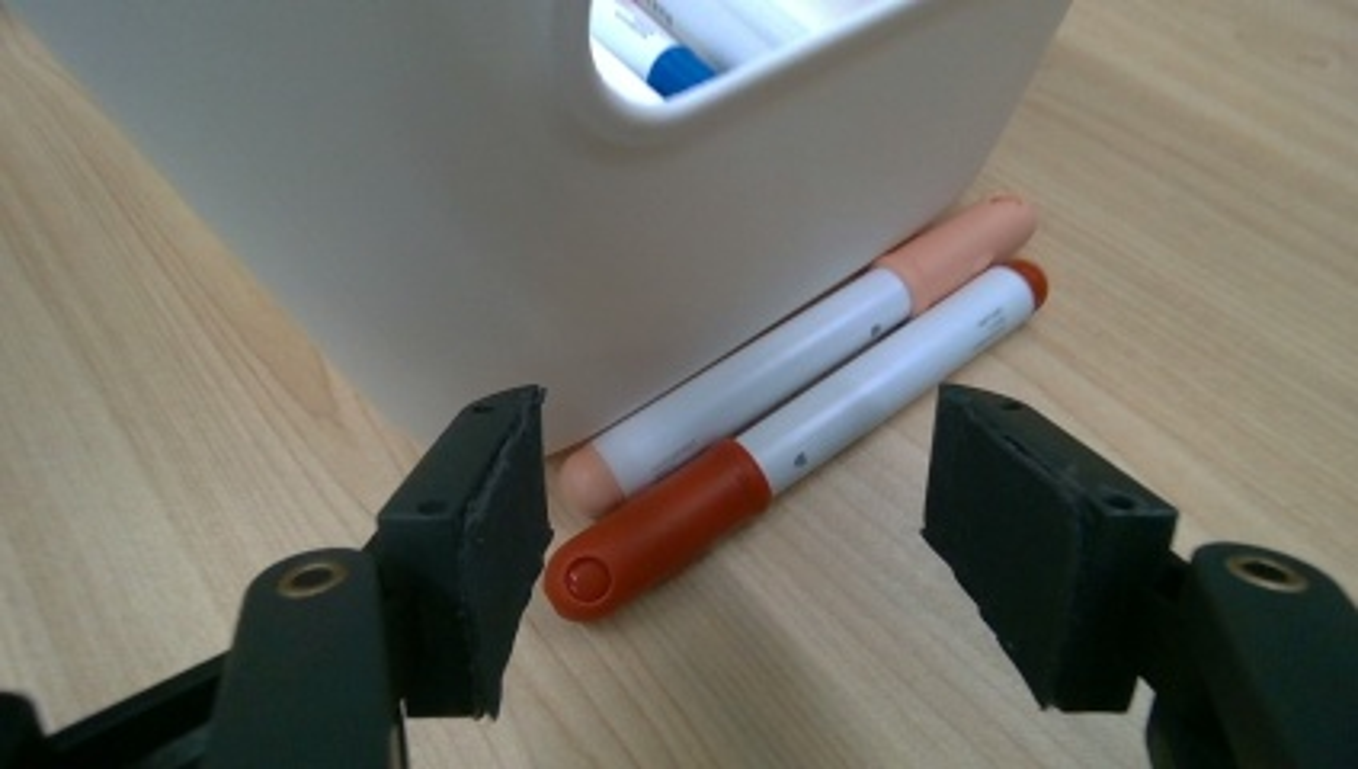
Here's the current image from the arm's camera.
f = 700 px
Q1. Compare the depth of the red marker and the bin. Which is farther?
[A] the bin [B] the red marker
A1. [B]

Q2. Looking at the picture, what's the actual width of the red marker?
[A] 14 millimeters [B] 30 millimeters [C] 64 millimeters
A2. [A]

